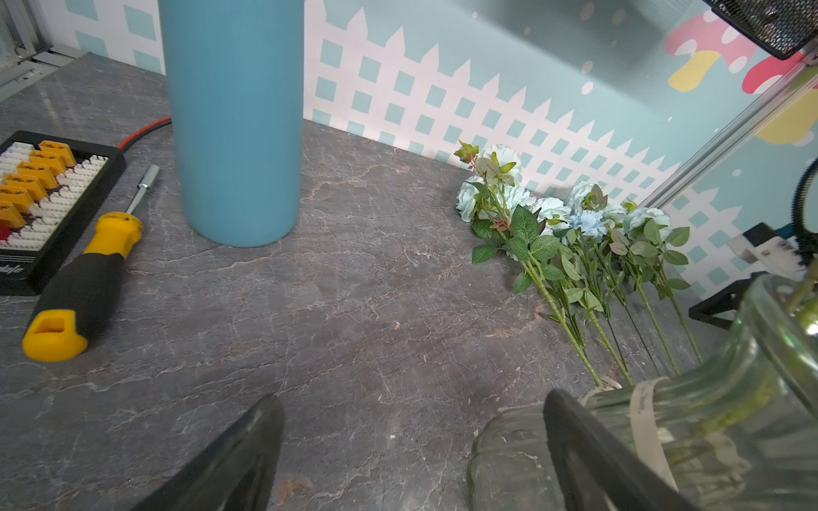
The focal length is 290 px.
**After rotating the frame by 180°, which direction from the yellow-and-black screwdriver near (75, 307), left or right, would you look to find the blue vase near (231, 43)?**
left

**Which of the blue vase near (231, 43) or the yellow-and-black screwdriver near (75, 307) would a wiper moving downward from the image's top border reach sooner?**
the blue vase

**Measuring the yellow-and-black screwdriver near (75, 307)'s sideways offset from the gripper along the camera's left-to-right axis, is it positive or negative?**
negative

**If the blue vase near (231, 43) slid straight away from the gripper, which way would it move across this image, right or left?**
left

